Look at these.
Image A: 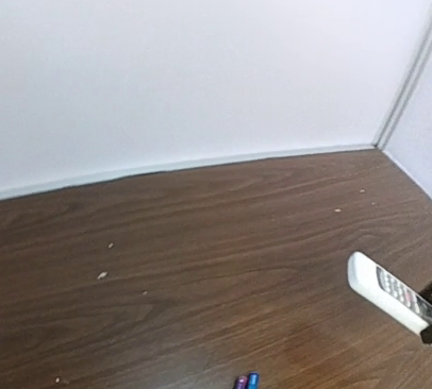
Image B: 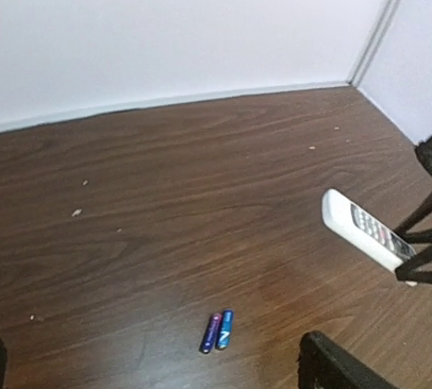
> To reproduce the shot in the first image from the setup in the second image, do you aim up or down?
up
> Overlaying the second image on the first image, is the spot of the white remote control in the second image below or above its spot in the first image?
above
